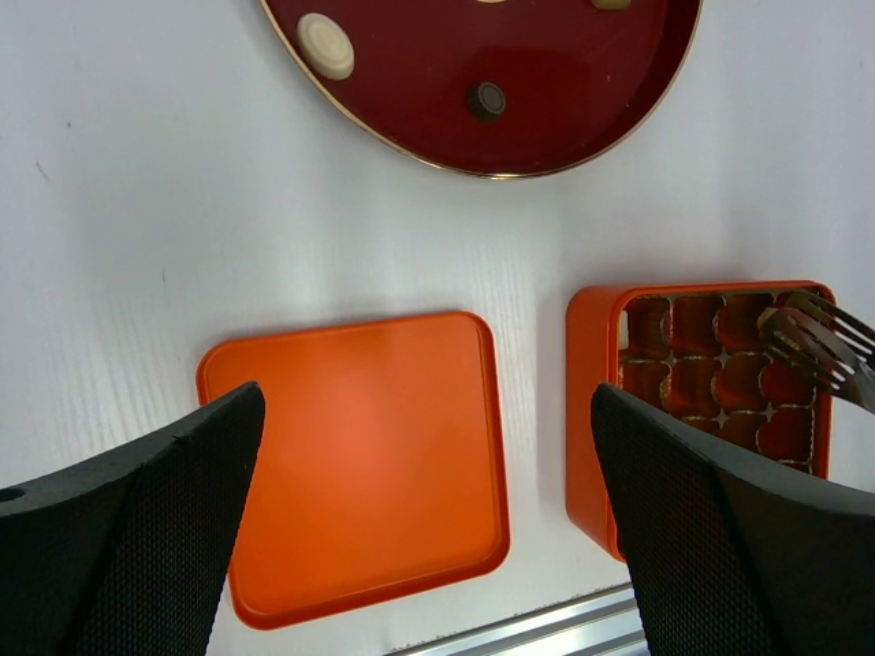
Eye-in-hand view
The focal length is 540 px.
1. If the dark red plate near (581, 71) were pushed sideways toward the image's middle, would it go left or right?
1. right
2. left
2
2. Which image direction, left or right, takes a centred tool toward the dark red plate near (581, 71)?
1. right
2. left
1
